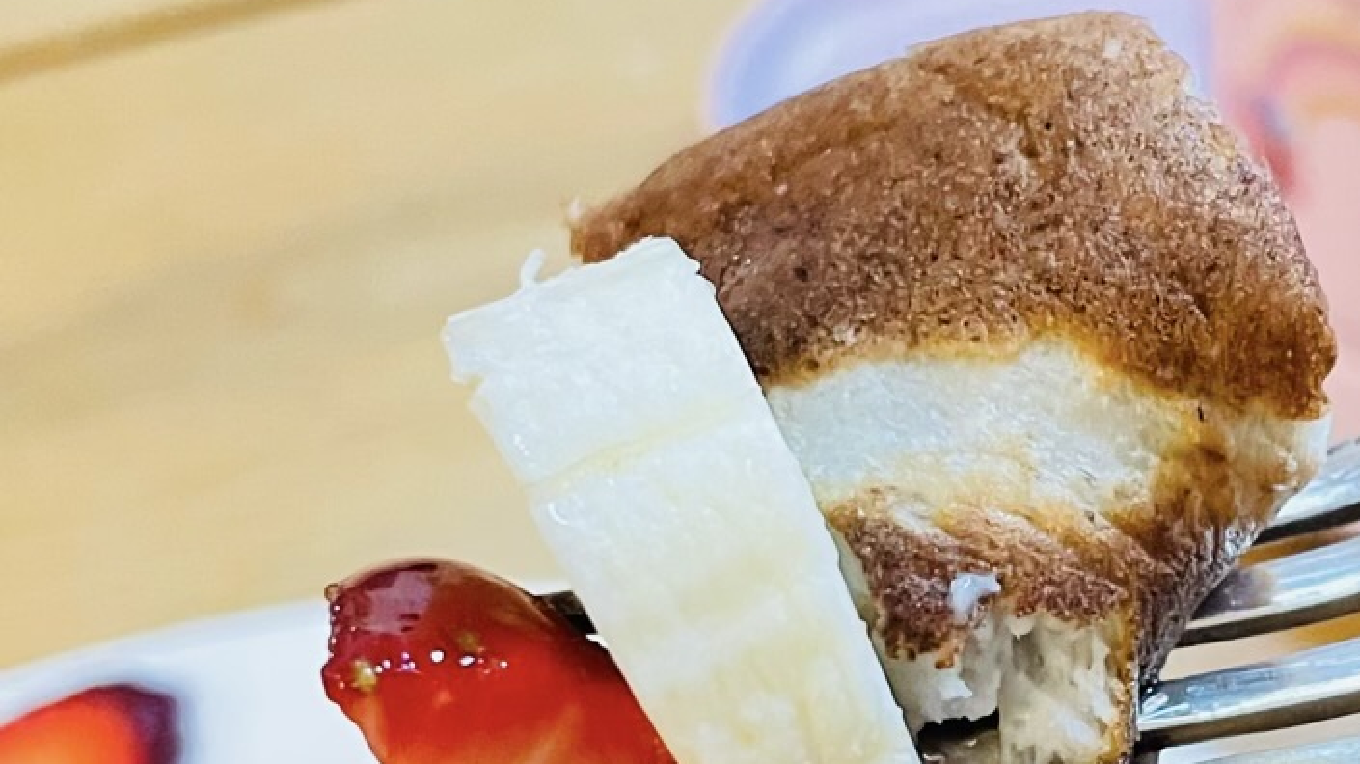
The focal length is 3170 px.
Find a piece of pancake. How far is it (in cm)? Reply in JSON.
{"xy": [1015, 357], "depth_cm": 13.9}
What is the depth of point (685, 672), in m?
0.13
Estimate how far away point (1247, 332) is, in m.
0.14
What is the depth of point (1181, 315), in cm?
13.9
